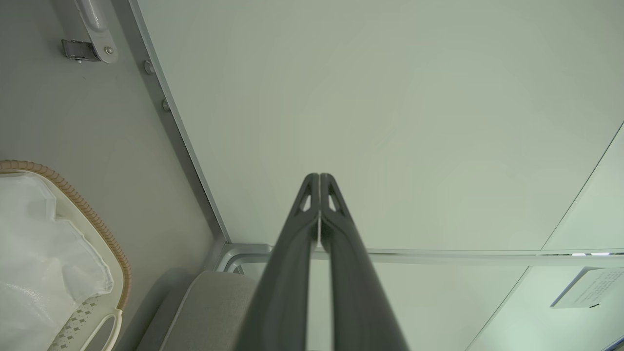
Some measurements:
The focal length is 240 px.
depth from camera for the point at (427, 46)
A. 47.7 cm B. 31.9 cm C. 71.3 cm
A. 47.7 cm
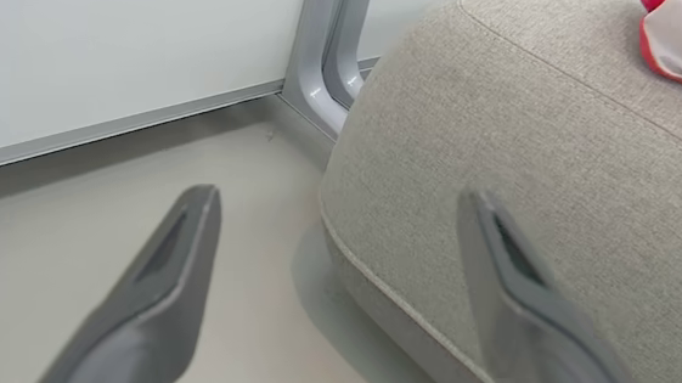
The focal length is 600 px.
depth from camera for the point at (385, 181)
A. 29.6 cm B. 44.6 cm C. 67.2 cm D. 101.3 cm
B. 44.6 cm
